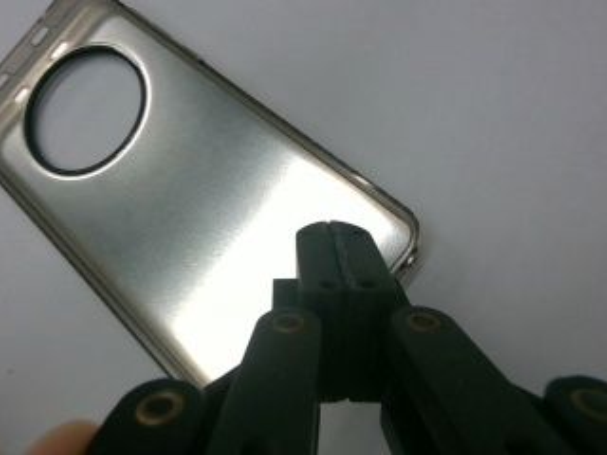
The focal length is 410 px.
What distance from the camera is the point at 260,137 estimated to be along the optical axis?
0.137 m

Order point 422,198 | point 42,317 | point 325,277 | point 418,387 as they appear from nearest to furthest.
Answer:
1. point 418,387
2. point 325,277
3. point 422,198
4. point 42,317

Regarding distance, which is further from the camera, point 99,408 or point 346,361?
point 99,408

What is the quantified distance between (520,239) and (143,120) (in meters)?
0.131

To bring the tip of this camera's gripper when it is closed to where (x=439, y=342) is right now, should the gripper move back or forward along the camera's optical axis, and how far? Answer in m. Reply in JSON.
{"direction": "back", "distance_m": 0.049}

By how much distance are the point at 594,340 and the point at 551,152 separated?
5.1 centimetres

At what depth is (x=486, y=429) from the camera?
1.86 inches

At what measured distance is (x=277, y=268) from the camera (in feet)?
0.412

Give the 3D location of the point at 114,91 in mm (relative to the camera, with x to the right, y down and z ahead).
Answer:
(-73, -53, 157)

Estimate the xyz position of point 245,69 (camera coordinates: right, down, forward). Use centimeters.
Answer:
(-2.1, -5.6, 14.6)

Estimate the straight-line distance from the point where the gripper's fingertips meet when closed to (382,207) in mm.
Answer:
23

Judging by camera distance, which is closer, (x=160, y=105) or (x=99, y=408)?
(x=99, y=408)

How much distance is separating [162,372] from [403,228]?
85mm

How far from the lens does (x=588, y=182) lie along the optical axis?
11.1cm

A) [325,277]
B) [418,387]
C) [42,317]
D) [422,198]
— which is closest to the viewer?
[418,387]

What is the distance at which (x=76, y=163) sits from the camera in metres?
0.153

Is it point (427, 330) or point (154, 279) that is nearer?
point (427, 330)

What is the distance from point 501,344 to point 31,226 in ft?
0.533

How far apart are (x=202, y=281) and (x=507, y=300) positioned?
3.49 inches

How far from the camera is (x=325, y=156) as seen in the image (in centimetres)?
13.0

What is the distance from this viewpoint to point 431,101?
0.416 ft

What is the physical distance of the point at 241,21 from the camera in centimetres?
15.1

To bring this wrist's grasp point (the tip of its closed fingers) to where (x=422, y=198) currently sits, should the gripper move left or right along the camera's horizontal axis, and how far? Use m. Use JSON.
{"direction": "right", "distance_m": 0.027}

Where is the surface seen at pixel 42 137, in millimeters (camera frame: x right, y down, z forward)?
(-104, -36, 161)

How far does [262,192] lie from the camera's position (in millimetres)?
133

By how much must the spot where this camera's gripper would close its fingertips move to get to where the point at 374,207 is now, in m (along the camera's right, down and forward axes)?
(0.014, -0.014, 0.009)

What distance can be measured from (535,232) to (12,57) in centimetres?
21.4
